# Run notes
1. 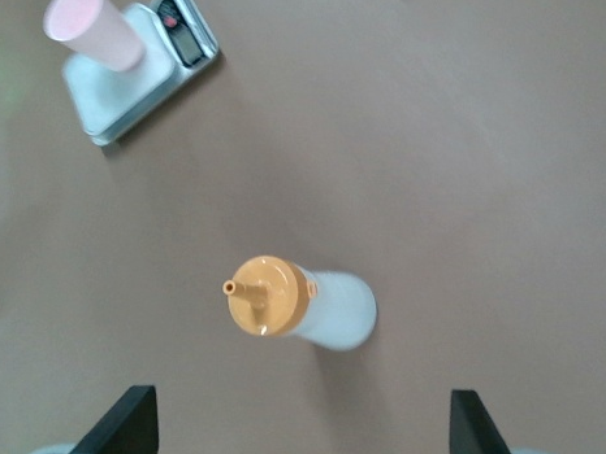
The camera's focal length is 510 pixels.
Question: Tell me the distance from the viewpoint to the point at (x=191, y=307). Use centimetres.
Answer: 55.4 cm

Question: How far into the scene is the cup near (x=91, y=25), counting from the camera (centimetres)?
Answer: 56.0 cm

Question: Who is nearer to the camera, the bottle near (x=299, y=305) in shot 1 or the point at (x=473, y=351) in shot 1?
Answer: the bottle near (x=299, y=305) in shot 1

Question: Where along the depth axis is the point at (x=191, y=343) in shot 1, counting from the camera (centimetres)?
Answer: 54.1 cm

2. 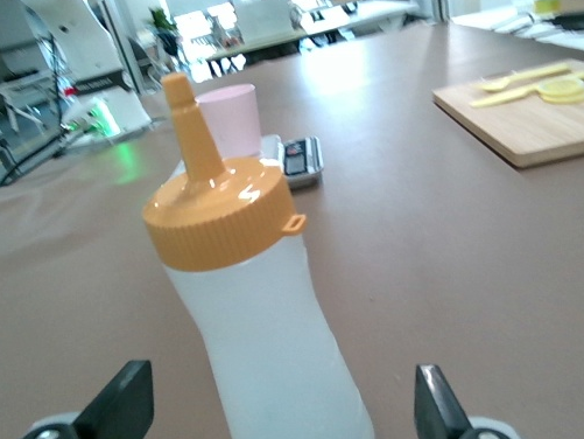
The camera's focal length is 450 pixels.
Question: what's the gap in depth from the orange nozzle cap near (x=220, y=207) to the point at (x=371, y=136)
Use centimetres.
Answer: 52.5 cm

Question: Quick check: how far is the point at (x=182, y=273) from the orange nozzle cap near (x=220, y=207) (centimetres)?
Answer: 3.1 cm

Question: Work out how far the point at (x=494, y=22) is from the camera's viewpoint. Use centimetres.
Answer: 131.0 cm

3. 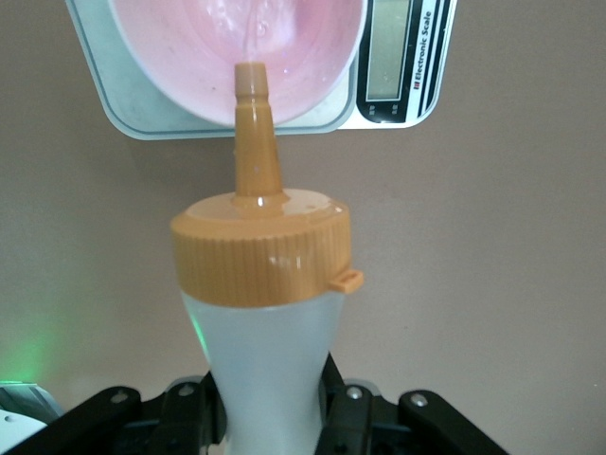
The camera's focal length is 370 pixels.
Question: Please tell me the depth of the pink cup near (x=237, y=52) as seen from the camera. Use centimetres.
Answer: 17.0 cm

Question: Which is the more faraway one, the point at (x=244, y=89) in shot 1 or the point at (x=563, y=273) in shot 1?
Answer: the point at (x=244, y=89) in shot 1

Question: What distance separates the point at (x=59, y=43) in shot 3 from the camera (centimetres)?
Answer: 22.2 cm

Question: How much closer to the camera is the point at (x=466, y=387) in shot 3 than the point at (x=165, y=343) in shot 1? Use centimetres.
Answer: 9.8 cm

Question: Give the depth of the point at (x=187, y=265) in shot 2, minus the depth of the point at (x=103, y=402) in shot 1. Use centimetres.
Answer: -41.8 cm

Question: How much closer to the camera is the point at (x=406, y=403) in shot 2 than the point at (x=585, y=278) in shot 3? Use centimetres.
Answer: 10.0 cm

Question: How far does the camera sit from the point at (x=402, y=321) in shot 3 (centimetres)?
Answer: 38.1 cm

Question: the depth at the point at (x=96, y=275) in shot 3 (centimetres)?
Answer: 33.6 cm

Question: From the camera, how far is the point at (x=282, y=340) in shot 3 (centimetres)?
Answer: 10.6 cm

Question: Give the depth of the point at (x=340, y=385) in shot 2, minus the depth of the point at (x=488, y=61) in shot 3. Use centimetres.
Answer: -3.1 cm

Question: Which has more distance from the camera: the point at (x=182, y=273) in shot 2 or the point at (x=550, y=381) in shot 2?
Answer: the point at (x=550, y=381) in shot 2

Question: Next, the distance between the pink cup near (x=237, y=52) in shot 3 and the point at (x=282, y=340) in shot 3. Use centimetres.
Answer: 13.4 cm

